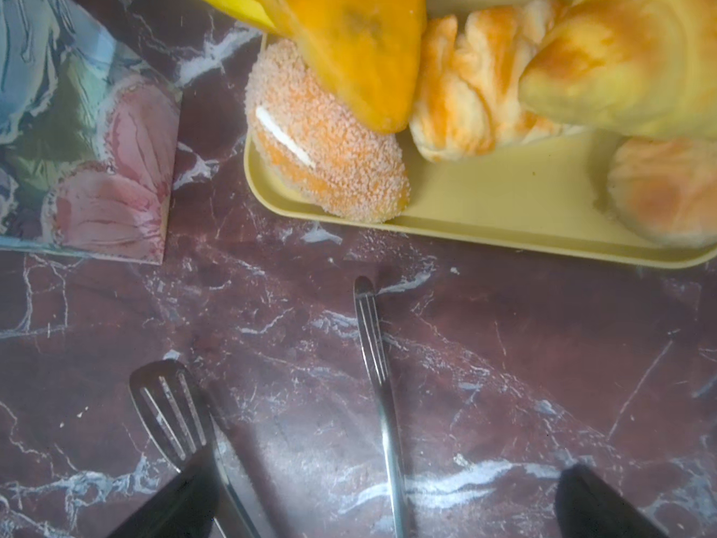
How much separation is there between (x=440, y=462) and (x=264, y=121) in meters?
0.199

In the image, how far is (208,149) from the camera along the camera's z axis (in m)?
0.252

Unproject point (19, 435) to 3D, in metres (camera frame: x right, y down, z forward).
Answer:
(-0.234, 0.109, 0.267)

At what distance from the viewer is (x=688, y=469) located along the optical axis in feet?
0.577

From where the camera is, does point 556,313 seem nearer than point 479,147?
No

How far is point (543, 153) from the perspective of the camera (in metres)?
0.199

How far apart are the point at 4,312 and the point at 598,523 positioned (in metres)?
0.367

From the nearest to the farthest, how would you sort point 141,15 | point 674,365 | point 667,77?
point 667,77
point 674,365
point 141,15

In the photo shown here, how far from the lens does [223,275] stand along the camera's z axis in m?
0.242

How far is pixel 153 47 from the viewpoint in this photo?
0.267 meters

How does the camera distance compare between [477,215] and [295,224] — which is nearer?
[477,215]

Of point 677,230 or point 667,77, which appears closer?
point 667,77

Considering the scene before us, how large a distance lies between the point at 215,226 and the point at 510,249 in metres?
0.187

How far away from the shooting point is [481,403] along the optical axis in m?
0.201

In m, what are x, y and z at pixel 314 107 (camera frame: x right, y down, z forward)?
(-0.020, -0.071, 0.176)

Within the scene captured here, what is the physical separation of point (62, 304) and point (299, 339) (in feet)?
0.571

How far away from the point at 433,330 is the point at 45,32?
0.230m

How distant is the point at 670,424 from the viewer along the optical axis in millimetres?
179

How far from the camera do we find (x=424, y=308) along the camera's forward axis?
0.212 metres

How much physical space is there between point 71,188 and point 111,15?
159 mm

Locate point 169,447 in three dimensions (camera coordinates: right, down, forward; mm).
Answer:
(-113, 101, 226)

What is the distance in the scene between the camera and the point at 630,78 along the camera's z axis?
115 mm

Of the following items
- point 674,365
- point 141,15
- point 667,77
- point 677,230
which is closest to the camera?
point 667,77
